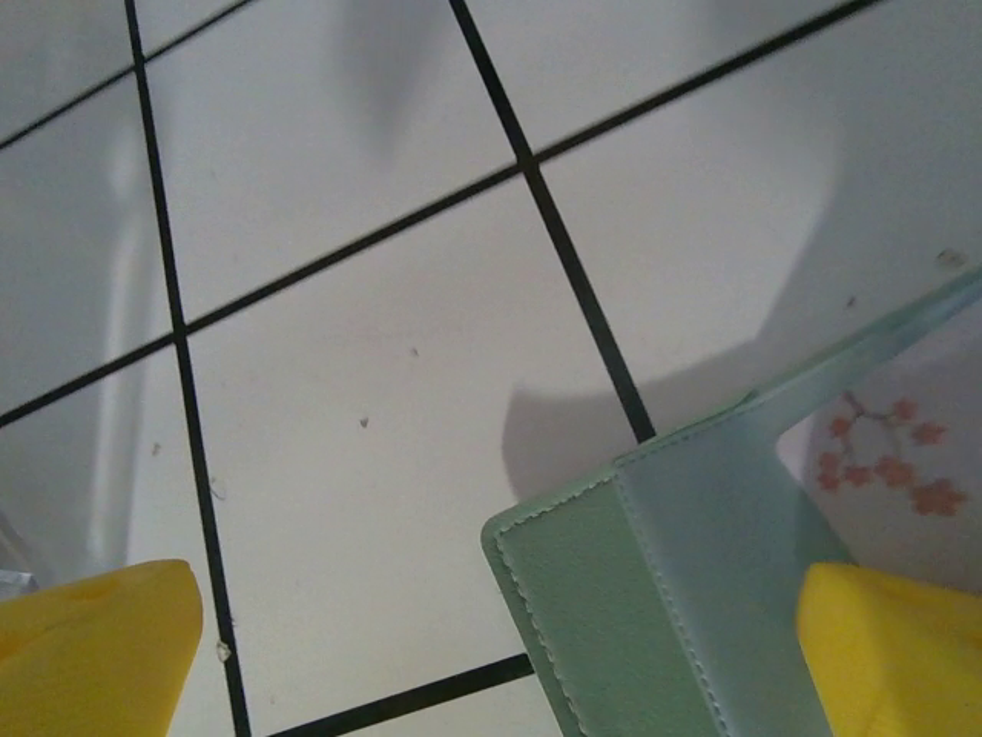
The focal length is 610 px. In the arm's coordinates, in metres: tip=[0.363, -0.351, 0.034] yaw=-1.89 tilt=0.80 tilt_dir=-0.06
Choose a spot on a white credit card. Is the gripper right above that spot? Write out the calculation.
White credit card: pixel (906, 446)
Spot straight below the gripper: (526, 587)
Gap right in the image ≈ 0.067 m
Gap up in the image ≈ 0.023 m
Image right, in the arm's axes = (cos(yaw), sin(yaw)) = (cos(-1.89), sin(-1.89)) = (-0.314, -0.949)
Image up, in the arm's axes = (-sin(yaw), cos(yaw)) = (0.949, -0.314)
Move = gap right × image right + gap up × image up = 0.067 × (-0.314, -0.949) + 0.023 × (0.949, -0.314) = (0.001, -0.071) m
New position = tip + move = (0.363, -0.351) + (0.001, -0.071) = (0.364, -0.422) m
Length of the move = √(0.001² + (-0.071)²) = 0.071 m
Lined up (within 0.02 m)? 0.071 ≥ 0.02, so no
